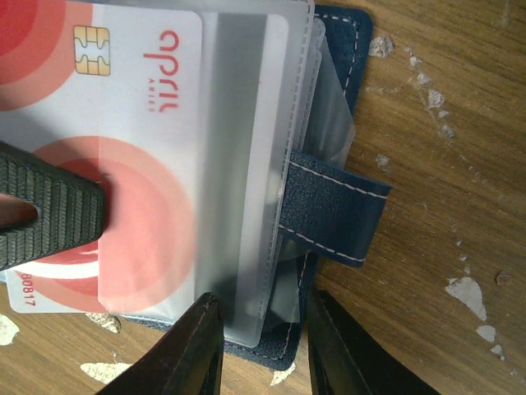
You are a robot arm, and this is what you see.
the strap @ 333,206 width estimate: 23 mm
